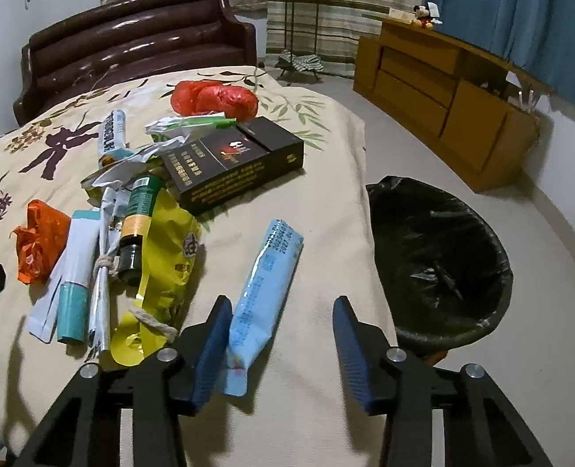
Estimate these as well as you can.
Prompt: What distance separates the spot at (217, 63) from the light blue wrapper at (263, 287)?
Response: Roughly 2027 millimetres

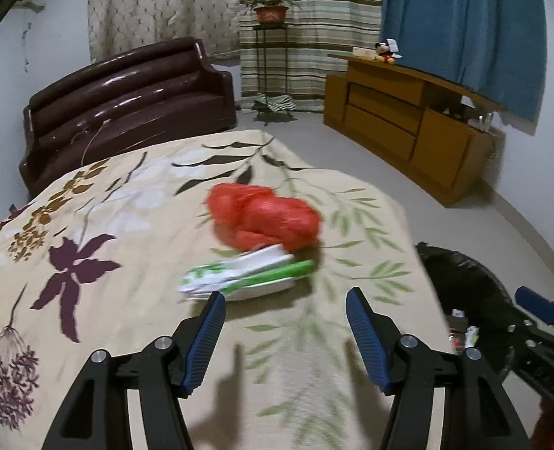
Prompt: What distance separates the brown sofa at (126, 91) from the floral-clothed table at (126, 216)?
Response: Roughly 2157 millimetres

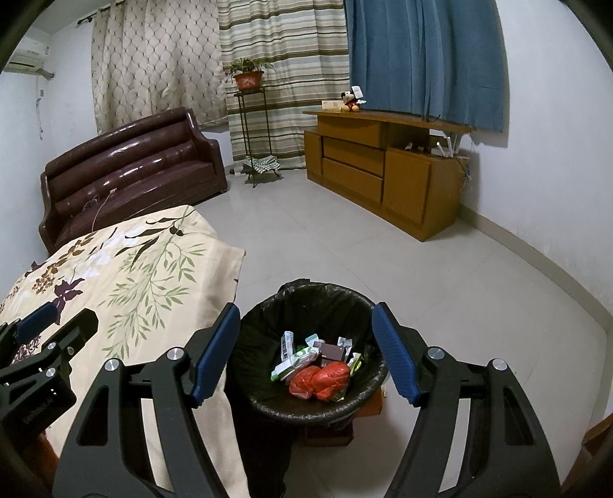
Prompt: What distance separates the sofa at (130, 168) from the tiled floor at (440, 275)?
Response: Roughly 2633 millimetres

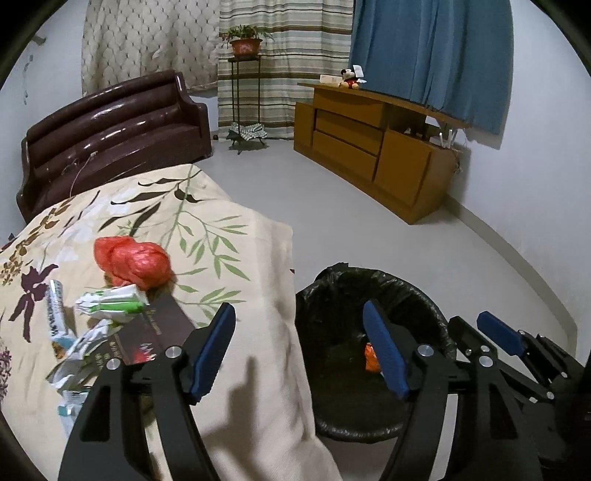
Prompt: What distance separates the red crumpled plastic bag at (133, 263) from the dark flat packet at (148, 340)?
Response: Roughly 64 millimetres

